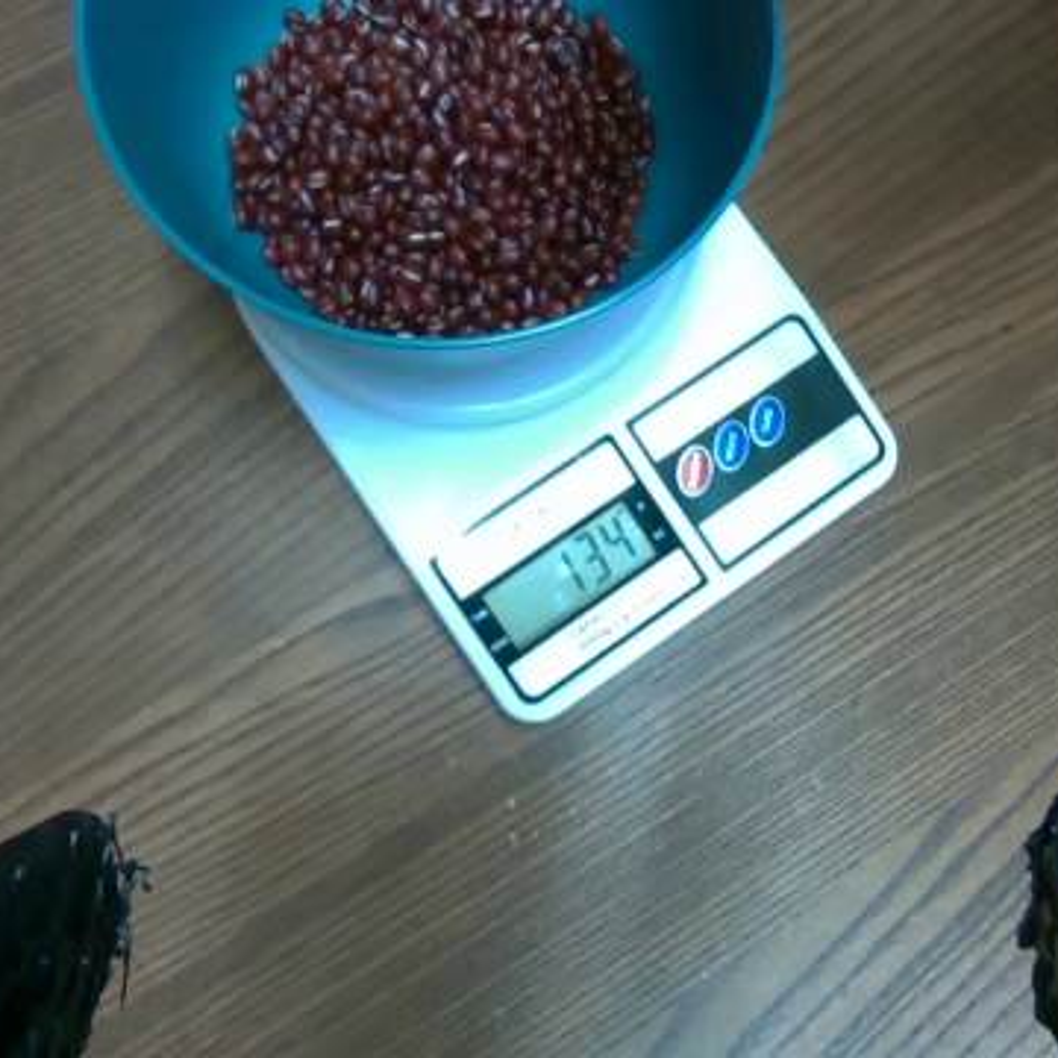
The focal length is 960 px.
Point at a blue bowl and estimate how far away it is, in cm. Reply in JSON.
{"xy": [163, 48], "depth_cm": 24.4}
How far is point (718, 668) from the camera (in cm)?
30.8
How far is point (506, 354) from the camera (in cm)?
26.5
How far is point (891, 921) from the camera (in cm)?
30.0
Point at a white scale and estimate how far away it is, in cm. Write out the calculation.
Pixel: (595, 471)
Edges: (380, 522), (774, 260)
Apparent span = √((774 - 380)² + (522 - 260)²) = 473 px
Real span ≈ 14.9 cm
Distance from the camera = focal length · real span / apparent span = 960 · 14.9 / 473 = 30.2 cm
